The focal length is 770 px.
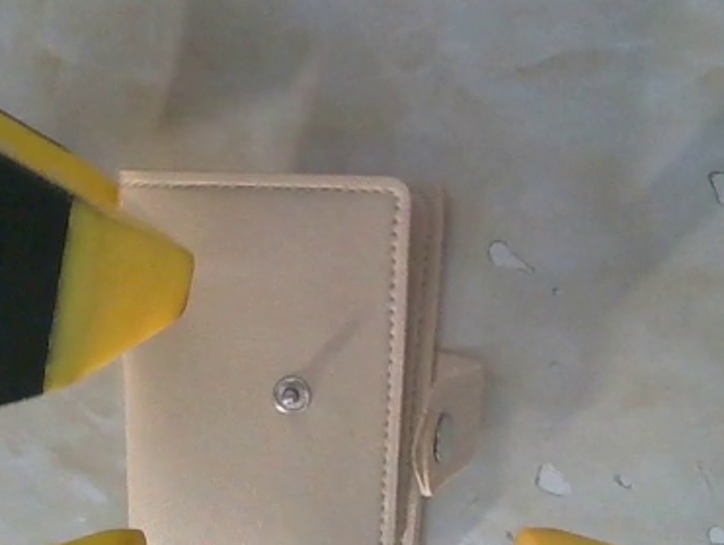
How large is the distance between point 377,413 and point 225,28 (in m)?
0.112

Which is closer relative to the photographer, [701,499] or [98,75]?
[701,499]

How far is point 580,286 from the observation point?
182mm

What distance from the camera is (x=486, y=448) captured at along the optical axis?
0.189 m

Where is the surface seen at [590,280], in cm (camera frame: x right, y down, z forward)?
(5.3, 0.2, 18.1)

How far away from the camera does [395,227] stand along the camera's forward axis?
0.171m

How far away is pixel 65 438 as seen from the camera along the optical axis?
0.231 metres

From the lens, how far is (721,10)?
17.1 cm

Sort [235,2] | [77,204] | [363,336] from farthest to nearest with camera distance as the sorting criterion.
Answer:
[235,2]
[363,336]
[77,204]

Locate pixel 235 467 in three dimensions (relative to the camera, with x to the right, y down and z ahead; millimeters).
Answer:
(-31, 48, 186)

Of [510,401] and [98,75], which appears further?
[98,75]

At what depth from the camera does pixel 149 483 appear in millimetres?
194

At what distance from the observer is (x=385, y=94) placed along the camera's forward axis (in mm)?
195

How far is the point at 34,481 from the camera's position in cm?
23.6

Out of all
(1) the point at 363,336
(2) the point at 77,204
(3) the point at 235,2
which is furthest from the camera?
(3) the point at 235,2

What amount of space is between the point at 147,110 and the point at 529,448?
0.139 metres

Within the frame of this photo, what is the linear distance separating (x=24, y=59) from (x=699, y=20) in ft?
0.618

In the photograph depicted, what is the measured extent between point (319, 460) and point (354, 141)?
3.16 inches

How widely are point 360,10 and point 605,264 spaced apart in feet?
0.289

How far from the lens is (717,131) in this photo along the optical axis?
0.172m

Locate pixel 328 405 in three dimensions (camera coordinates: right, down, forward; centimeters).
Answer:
(-0.8, 3.1, 17.8)

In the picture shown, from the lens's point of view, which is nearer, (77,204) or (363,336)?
(77,204)

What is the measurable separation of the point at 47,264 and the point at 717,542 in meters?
0.154
